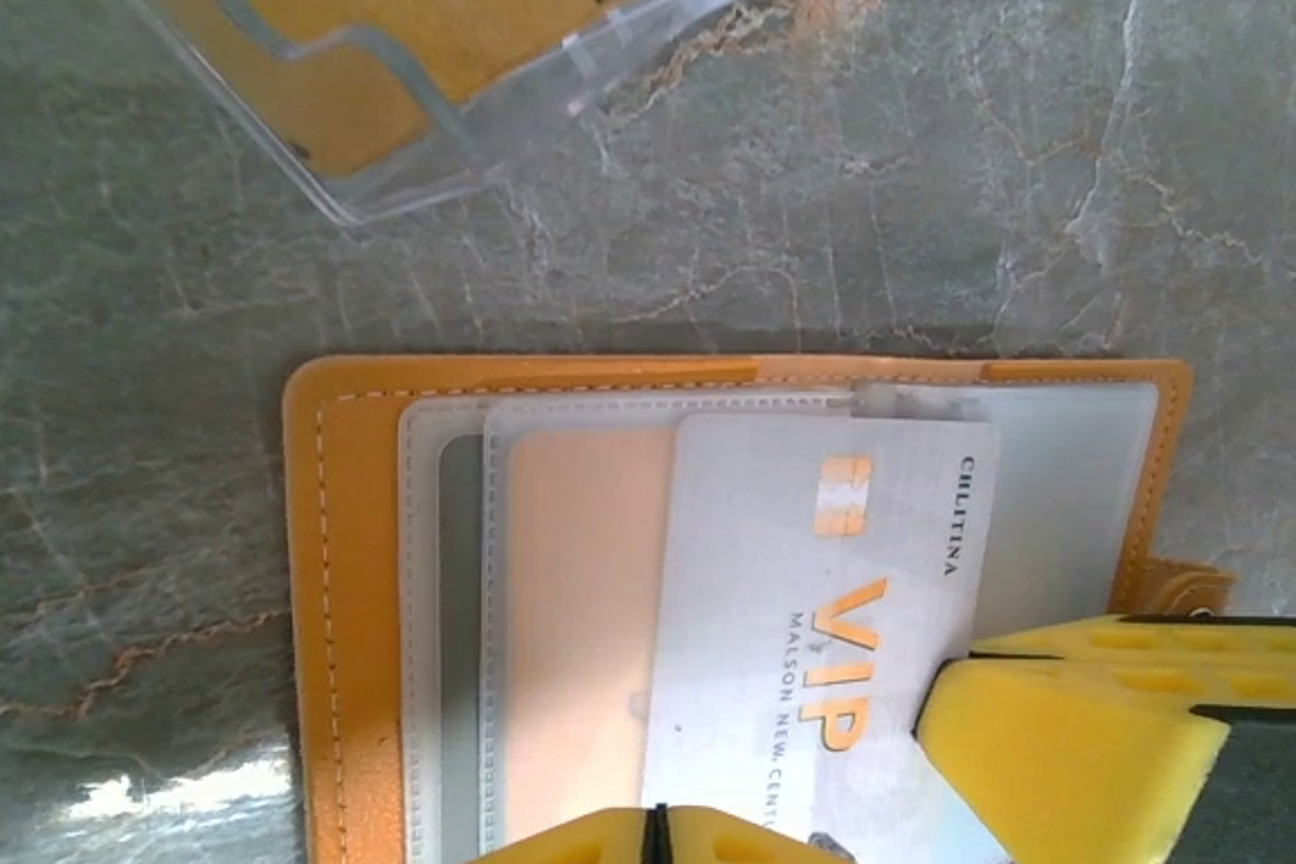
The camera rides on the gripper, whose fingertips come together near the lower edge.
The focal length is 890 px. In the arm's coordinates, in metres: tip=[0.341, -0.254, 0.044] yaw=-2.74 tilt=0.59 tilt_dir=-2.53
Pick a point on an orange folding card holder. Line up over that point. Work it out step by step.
Orange folding card holder: pixel (352, 653)
Where the gripper would land: (548, 737)
Error right in the picture ≈ -0.022 m
Error up in the picture ≈ 0.018 m
Picture right, in the arm's axes = (cos(yaw), sin(yaw)) = (cos(-2.74), sin(-2.74)) = (-0.920, -0.391)
Picture up, in the arm's axes = (-sin(yaw), cos(yaw)) = (0.391, -0.920)
Move = error right × picture right + error up × picture up = -0.022 × (-0.920, -0.391) + 0.018 × (0.391, -0.920) = (0.027, -0.008) m
Goal = tip + move = (0.341, -0.254) + (0.027, -0.008) = (0.368, -0.262) m
Distance to move = √(0.027² + (-0.008)²) = 0.028 m
Already lined up (within 0.02 m)? 0.028 ≥ 0.02, so no
